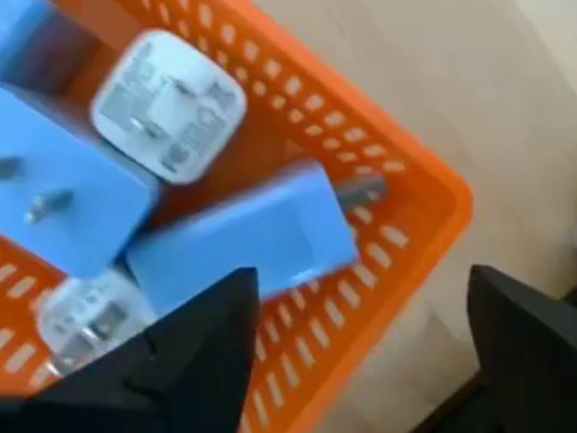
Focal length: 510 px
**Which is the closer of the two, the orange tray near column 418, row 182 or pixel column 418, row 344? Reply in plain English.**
In the depth comparison of the orange tray near column 418, row 182 and pixel column 418, row 344, the closer one is the orange tray near column 418, row 182.

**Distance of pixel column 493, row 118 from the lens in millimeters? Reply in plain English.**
The camera sees pixel column 493, row 118 at a depth of 180 mm.

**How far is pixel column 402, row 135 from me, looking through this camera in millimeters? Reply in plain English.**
Pixel column 402, row 135 appears at a camera distance of 121 mm.

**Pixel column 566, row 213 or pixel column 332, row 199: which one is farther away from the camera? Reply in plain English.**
From the camera's viewpoint, the farther of pixel column 566, row 213 and pixel column 332, row 199 is pixel column 566, row 213.

